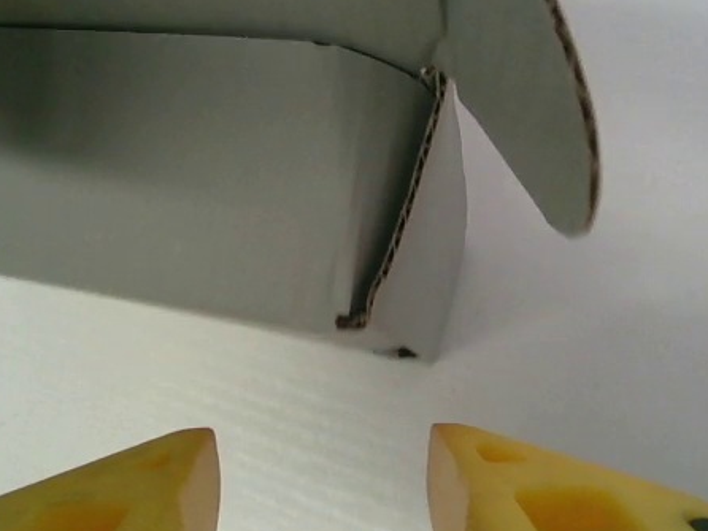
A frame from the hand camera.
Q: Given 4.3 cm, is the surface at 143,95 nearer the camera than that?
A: No
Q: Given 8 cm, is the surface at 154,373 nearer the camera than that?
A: No
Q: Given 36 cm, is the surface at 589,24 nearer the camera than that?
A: Yes
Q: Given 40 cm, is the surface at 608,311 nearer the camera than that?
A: Yes
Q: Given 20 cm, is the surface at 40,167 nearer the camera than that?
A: Yes
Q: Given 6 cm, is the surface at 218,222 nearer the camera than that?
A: No
